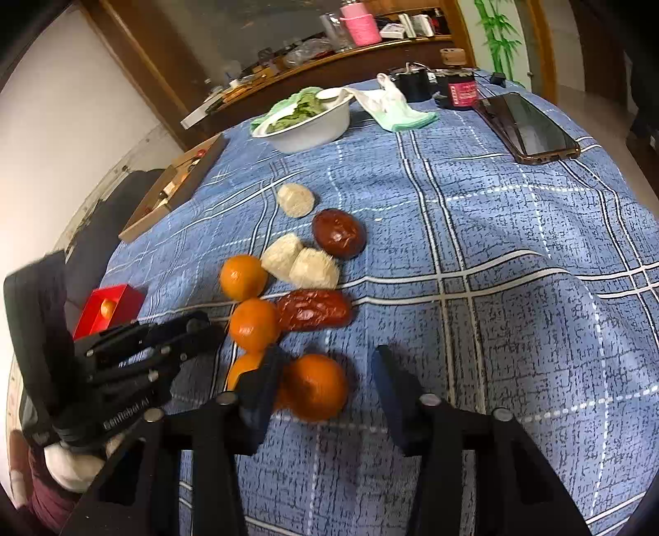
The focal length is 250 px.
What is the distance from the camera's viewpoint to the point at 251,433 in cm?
6.7

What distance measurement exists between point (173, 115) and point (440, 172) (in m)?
1.60

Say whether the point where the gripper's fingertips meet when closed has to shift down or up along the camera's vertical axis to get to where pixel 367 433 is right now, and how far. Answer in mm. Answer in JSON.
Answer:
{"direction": "down", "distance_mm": 37}

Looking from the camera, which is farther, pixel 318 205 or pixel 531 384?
pixel 318 205

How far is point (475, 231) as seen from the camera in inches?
5.40

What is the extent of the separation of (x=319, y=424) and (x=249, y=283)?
4.12 inches

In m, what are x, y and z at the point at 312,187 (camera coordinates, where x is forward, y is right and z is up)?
(0.233, -0.013, 0.093)

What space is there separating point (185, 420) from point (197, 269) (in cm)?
21.4

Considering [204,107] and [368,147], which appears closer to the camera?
[368,147]

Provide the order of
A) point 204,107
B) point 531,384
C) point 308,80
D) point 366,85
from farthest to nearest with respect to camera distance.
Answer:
point 204,107, point 308,80, point 366,85, point 531,384

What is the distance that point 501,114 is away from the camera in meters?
0.19

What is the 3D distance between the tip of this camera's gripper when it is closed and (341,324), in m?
0.02

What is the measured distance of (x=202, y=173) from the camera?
45.5 cm

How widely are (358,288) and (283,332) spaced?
0.06 m

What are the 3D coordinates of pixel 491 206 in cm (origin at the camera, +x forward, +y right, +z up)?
(14.5, 11.7, 5.5)

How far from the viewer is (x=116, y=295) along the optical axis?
0.31m

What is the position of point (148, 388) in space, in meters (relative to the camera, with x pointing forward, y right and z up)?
(0.103, -0.095, -0.056)

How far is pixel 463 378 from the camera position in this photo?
0.10 metres

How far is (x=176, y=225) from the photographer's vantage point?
1.179ft

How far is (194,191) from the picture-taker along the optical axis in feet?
1.41

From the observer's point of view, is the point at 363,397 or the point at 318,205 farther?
the point at 318,205

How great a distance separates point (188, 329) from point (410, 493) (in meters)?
0.19

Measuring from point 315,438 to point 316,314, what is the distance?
6.8cm

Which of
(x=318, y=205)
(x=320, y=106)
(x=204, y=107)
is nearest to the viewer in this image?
(x=318, y=205)

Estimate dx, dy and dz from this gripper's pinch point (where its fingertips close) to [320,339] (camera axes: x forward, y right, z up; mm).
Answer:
(20, -4, 3)

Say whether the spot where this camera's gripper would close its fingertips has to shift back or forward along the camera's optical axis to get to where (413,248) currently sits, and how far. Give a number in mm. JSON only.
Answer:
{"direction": "forward", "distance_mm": 31}

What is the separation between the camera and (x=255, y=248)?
230 millimetres
